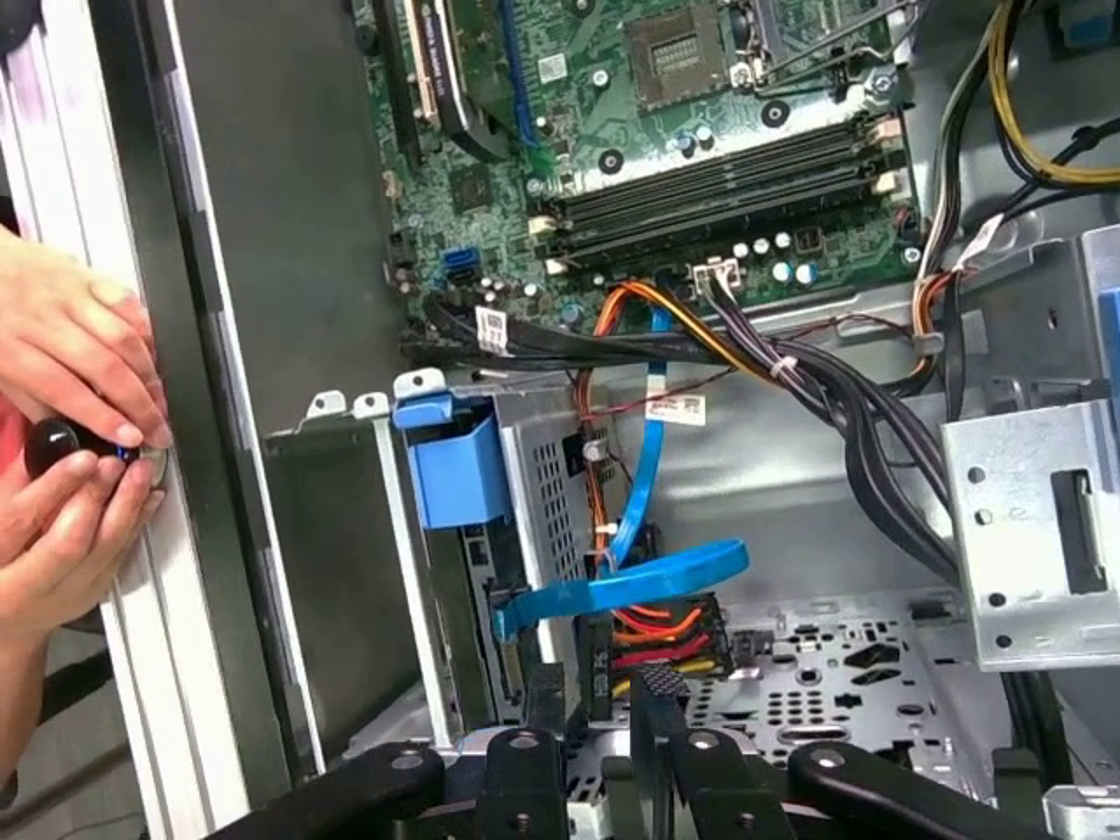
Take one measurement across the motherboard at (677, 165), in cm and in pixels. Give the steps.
Actual size ≈ 24.8 cm
Edge pixels: (384, 165), (907, 165)
Size in the image = 907 - 384 = 523 px
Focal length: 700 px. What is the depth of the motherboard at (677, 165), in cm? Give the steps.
Depth = focal length · actual size / size in the image = 700 · 24.8 / 523 = 33.2 cm
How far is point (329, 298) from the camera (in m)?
0.294
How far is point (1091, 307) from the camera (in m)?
0.154
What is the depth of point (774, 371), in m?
0.256
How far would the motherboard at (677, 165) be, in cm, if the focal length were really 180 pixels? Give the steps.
Depth = focal length · actual size / size in the image = 180 · 24.8 / 523 = 8.5 cm
